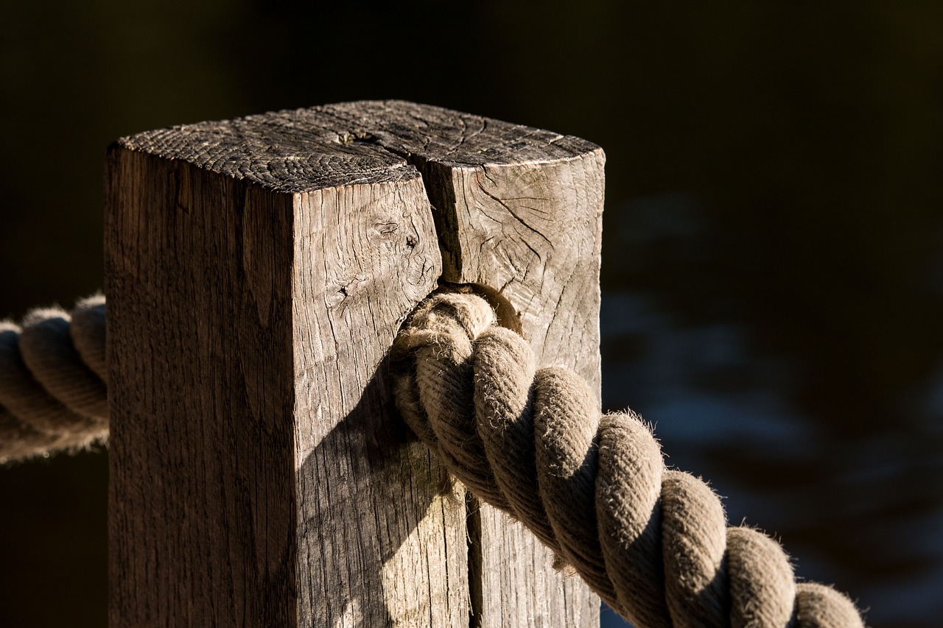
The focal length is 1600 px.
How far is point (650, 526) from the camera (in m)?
0.458
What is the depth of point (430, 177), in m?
0.528
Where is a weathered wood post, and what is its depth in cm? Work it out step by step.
Position in the image: (306, 362)
Opposite edges: (249, 622), (400, 101)
Size in the image = sqrt((400 - 249)**2 + (622 - 101)**2) = 542 px
Real size ~ 18.0 cm
Depth = focal length * real size / size in the image = 1600 * 18.0 / 542 = 53.1 cm
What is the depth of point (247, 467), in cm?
52.1
